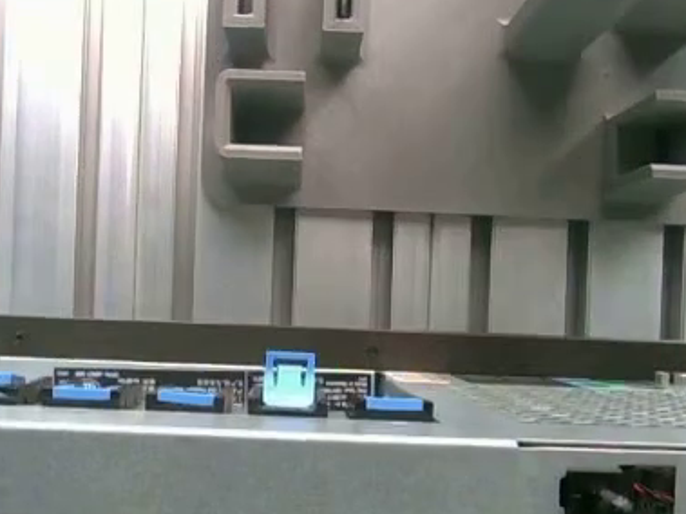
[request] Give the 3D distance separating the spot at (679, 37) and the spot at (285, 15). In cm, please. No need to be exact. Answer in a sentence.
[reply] The direct distance between the spot at (679, 37) and the spot at (285, 15) works out to 16 cm.
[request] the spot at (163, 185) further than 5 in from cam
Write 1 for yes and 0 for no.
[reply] 1
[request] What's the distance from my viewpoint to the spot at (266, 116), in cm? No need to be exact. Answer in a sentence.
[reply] Relative to the camera, the spot at (266, 116) sits at a depth of 28 cm.
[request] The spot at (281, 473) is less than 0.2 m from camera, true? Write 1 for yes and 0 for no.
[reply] 1
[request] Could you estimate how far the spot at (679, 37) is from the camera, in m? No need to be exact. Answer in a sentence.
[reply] The spot at (679, 37) lies at roughly 0.30 m from the camera.
